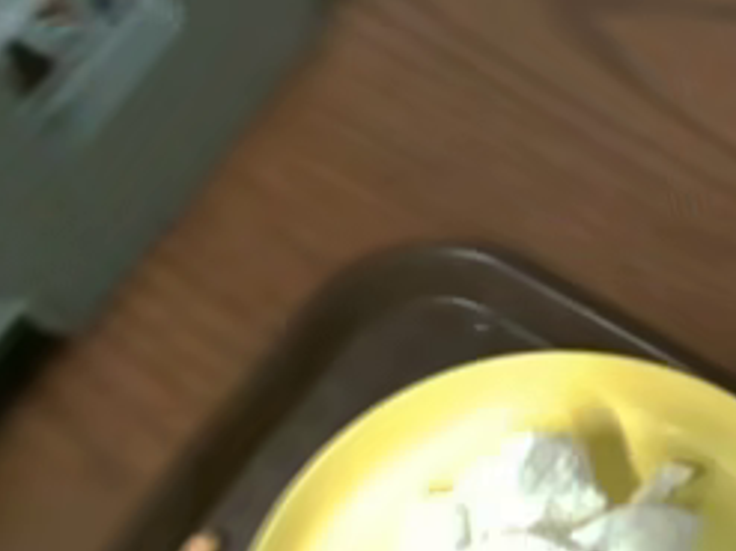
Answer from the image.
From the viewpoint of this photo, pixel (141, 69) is 32.2 cm away.
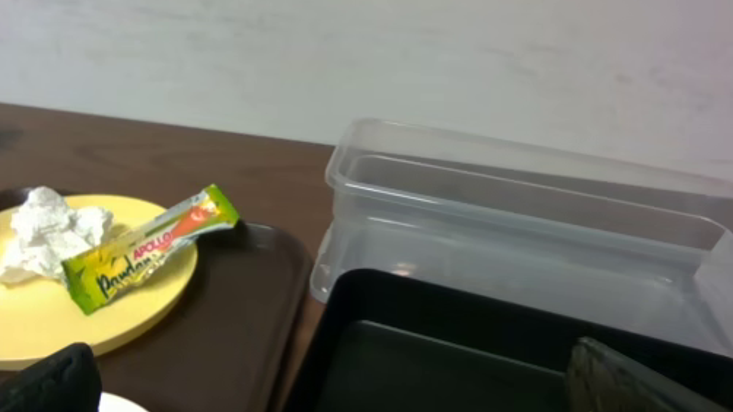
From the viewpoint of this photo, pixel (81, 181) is 46.0 cm away.
